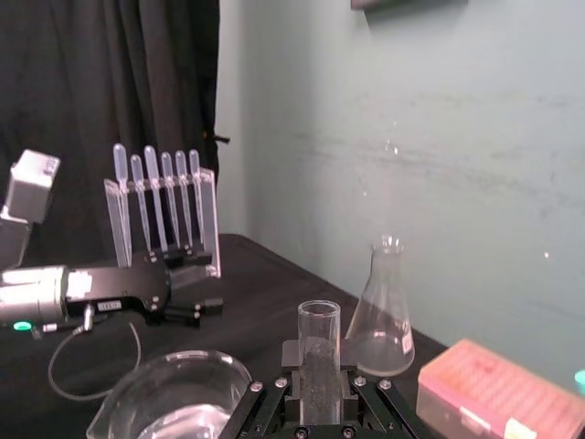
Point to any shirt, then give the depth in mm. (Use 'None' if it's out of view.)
None
Find a tube. Give the pixel, then the depth in mm. (Use 'None' if it's out of view.)
(320, 326), 147 mm
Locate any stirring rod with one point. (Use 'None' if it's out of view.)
None
Which one is closer to the lens, the spot at (274, 218) or the spot at (72, 93), in this image?
the spot at (72, 93)
